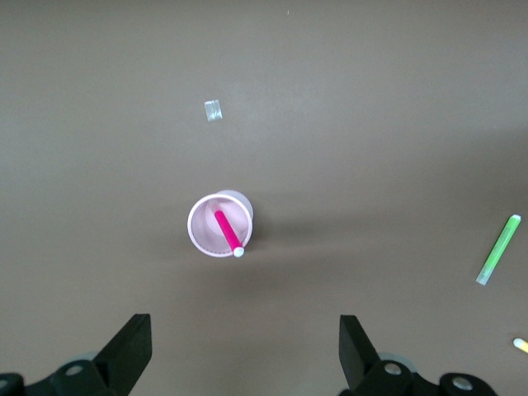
left or right from the gripper to the pink marker: left
fingers to the pink marker forward along the tool axis (mm): 275
